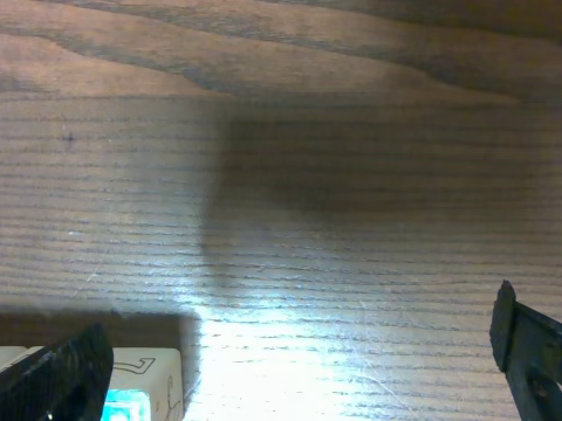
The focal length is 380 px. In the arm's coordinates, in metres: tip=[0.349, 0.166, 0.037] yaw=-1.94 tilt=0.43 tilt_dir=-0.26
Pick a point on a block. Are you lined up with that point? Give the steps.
Block: at (144, 397)
Where the gripper would land: (298, 302)
Gap right in the picture ≈ -0.046 m
Gap up in the picture ≈ -0.024 m
Picture right, in the arm's axes = (cos(yaw), sin(yaw)) = (cos(-1.94), sin(-1.94)) = (-0.361, -0.933)
Picture up, in the arm's axes = (-sin(yaw), cos(yaw)) = (0.933, -0.361)
Move = gap right · picture right + gap up · picture up = -0.046 · (-0.361, -0.933) + (-0.024) · (0.933, -0.361) = (-0.006, 0.052) m
Target = tip + move = (0.349, 0.166) + (-0.006, 0.052) = (0.343, 0.218) m
Length of the move = √((-0.006)² + 0.052²) = 0.052 m
Lined up (within 0.02 m)? 0.052 ≥ 0.02, so no
